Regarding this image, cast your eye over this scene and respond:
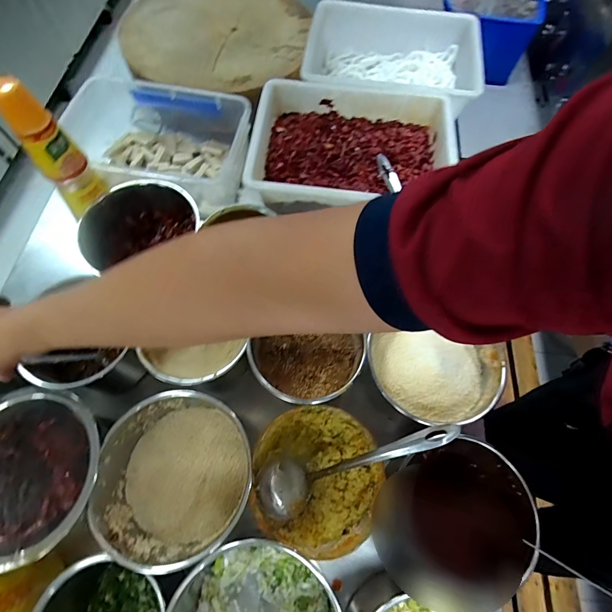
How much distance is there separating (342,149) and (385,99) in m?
0.115

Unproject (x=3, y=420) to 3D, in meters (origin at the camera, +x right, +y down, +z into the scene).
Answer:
(-0.368, 0.139, 0.413)

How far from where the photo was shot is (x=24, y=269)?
0.587 m

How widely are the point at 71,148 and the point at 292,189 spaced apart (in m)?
0.306

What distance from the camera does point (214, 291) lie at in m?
0.229

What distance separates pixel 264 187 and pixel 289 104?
0.226 m

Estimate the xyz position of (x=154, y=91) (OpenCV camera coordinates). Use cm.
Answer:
(-27.0, -38.2, 60.5)

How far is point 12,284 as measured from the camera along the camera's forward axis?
1.888ft

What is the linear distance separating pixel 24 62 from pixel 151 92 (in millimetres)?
1560

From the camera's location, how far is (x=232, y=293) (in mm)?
229

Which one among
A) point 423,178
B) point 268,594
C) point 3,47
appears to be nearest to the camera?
point 423,178

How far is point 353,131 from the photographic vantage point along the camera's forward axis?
0.661 meters

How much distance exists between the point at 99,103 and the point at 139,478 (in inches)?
25.00

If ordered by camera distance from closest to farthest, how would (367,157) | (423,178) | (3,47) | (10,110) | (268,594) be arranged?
(423,178)
(10,110)
(268,594)
(367,157)
(3,47)

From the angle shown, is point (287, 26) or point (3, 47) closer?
point (287, 26)

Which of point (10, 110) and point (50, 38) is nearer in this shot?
point (10, 110)

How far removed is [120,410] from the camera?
552 millimetres

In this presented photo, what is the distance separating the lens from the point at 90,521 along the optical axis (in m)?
0.361

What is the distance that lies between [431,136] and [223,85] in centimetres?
40.9

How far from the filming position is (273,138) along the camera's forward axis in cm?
63.4

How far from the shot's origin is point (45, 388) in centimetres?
41.7

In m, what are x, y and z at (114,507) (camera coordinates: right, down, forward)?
(-0.224, 0.235, 0.397)

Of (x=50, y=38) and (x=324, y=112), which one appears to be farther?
(x=50, y=38)
